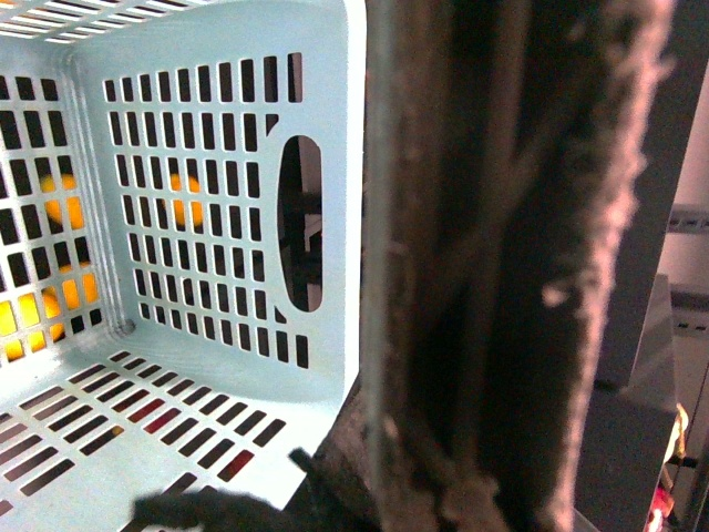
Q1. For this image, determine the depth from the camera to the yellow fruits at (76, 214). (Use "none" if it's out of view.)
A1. 32.1 cm

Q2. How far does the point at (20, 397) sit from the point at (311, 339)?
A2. 20.3 cm

